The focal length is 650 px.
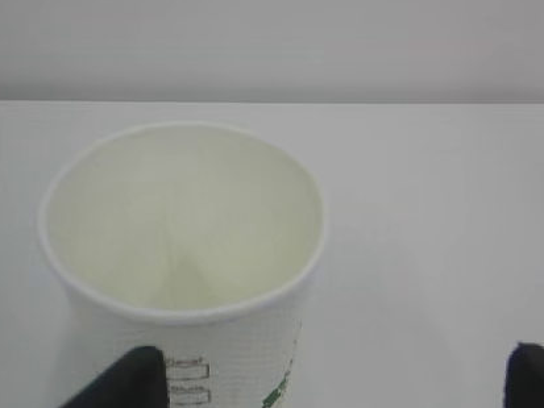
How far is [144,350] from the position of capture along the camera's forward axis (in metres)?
0.118

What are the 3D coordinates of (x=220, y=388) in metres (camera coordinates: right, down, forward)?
(-0.015, 0.053, 0.187)

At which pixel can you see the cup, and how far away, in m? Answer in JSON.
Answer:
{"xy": [187, 296], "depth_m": 0.262}

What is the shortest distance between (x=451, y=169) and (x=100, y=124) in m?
0.238

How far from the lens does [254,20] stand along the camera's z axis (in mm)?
463

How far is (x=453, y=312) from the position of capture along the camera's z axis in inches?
12.70

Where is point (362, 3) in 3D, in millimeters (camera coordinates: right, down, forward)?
(64, -142, 460)

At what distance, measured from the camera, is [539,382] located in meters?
0.098

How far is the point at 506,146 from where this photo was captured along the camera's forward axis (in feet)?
1.481

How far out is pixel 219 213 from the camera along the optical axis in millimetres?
243

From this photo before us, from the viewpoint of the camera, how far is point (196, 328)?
16.2cm

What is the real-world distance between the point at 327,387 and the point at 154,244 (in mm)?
104

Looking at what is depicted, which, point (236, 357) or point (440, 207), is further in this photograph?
point (440, 207)

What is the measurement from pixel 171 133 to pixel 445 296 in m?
0.179

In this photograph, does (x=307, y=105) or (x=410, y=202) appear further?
(x=307, y=105)

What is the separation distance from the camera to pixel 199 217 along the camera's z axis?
0.245 metres

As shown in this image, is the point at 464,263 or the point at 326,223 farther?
the point at 464,263

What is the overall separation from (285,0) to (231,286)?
0.860 feet
